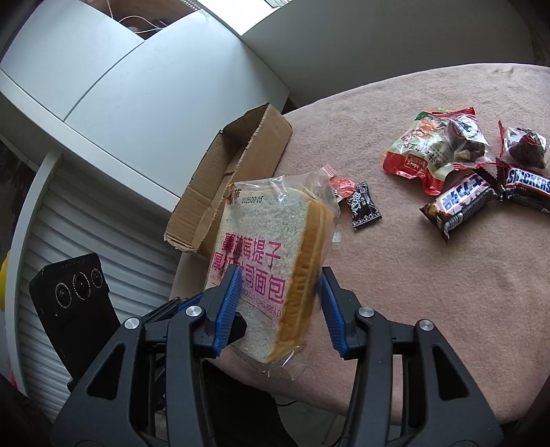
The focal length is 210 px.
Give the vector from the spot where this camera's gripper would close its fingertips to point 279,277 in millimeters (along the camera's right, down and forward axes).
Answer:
(1, -5, -21)

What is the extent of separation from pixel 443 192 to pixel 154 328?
23.1cm

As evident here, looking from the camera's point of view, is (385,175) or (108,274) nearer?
(385,175)

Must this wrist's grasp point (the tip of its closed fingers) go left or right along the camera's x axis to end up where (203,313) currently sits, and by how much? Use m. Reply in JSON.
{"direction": "left", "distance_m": 0.030}

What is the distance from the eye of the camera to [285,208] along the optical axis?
11.8 centimetres

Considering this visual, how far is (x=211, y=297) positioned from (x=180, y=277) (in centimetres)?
34.5

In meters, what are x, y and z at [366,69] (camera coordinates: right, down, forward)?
(0.330, -0.532, 0.579)

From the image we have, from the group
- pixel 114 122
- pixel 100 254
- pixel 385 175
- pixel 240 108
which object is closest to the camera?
pixel 385 175

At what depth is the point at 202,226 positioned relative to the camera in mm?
400

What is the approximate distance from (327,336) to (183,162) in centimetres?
46.3

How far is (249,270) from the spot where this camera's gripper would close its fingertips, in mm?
18

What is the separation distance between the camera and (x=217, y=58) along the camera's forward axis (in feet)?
1.731

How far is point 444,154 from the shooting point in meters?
0.152

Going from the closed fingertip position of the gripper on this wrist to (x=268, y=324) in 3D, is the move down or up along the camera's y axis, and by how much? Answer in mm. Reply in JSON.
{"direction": "down", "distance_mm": 22}

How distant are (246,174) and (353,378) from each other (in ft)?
0.882

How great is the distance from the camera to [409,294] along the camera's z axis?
0.452 feet

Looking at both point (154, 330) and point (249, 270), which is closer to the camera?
point (154, 330)

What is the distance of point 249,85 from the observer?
62.7cm

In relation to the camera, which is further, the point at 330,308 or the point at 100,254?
the point at 100,254

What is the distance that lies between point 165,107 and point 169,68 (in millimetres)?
128

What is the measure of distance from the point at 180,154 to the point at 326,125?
34.1 cm

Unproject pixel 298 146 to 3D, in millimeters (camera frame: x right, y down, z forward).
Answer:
(36, -112, 324)

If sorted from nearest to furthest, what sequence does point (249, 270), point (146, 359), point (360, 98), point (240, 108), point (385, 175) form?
point (146, 359) < point (249, 270) < point (385, 175) < point (360, 98) < point (240, 108)

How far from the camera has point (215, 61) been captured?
522 mm

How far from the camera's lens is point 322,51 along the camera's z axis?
57.1 centimetres

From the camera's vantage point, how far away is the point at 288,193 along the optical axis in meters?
0.120

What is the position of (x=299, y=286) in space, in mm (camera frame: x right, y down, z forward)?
(12, 35, 104)
